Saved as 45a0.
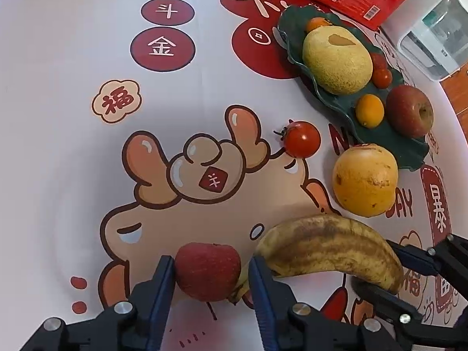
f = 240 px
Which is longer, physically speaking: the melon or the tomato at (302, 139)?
the melon

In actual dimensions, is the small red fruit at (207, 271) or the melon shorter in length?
the small red fruit

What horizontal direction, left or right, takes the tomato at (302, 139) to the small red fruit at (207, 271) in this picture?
left

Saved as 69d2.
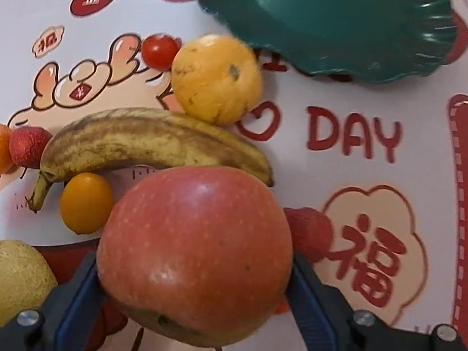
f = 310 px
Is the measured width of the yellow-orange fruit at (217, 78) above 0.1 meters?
no

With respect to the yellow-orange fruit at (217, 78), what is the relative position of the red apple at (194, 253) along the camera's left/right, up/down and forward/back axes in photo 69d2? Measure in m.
0.01 meters to the left / 0.07 meters down / 0.07 meters back

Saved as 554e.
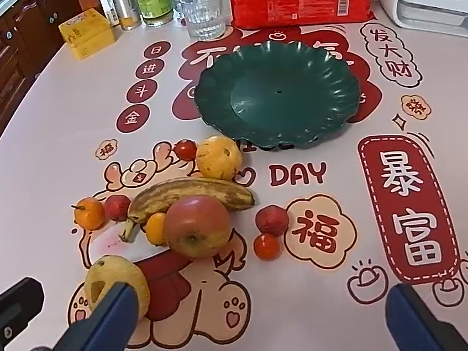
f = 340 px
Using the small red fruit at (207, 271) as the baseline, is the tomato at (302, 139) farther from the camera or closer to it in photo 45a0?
farther

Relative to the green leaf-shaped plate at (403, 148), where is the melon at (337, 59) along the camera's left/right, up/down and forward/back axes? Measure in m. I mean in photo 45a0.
0.12 meters to the left / 0.06 meters up / 0.06 meters back

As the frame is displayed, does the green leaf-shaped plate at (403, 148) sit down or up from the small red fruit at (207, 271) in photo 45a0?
up

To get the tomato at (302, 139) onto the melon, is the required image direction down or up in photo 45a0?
up

